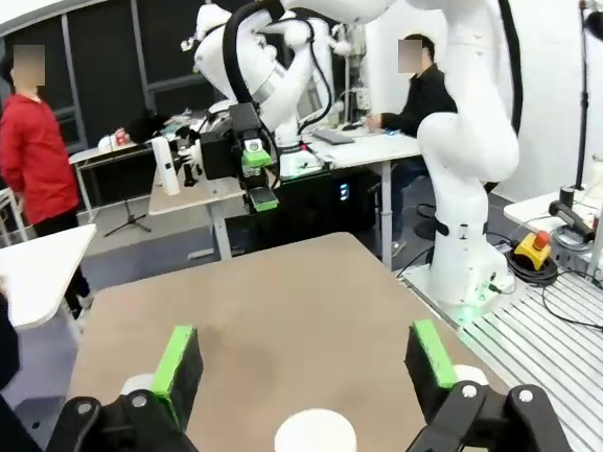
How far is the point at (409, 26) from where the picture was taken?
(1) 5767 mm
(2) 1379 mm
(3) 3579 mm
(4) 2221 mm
(3) 3579 mm

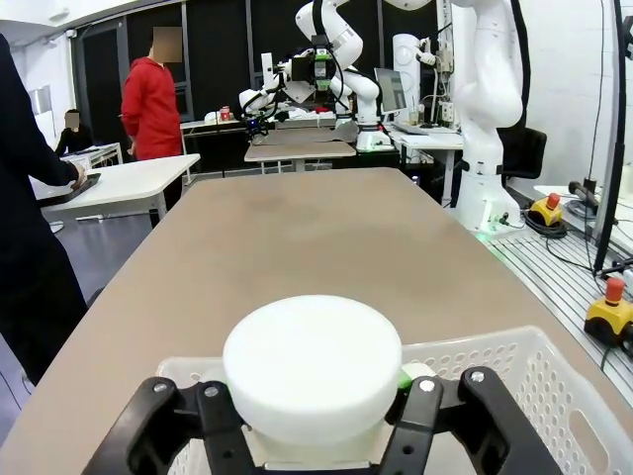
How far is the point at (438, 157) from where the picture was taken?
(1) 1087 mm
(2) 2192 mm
(2) 2192 mm

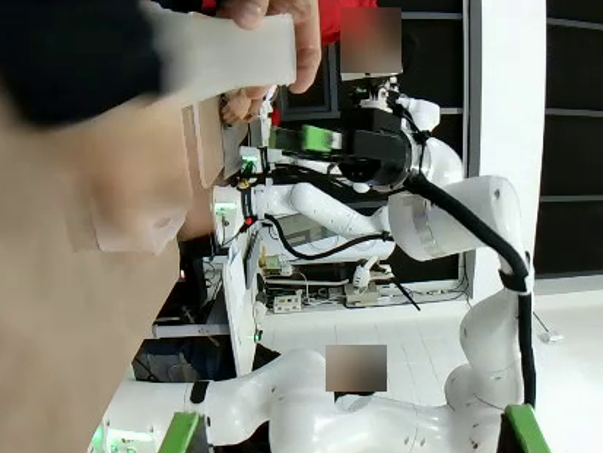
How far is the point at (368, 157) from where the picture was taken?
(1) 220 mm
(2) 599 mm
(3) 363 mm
(2) 599 mm

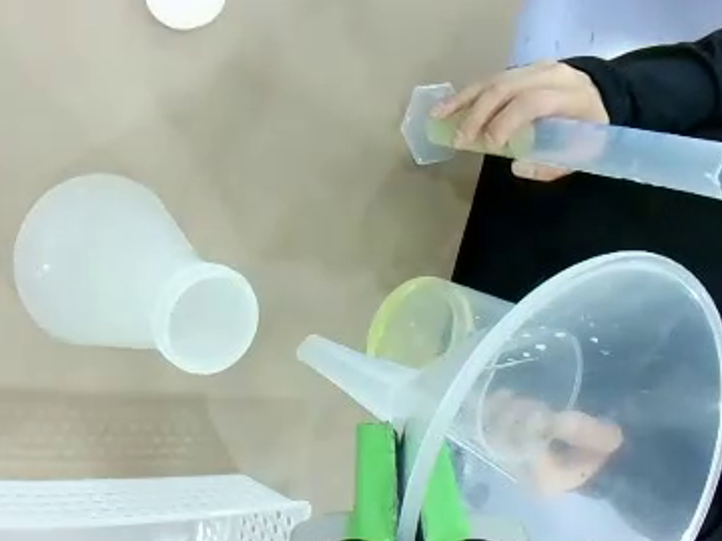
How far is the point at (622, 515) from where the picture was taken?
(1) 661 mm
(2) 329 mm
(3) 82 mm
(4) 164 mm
(4) 164 mm

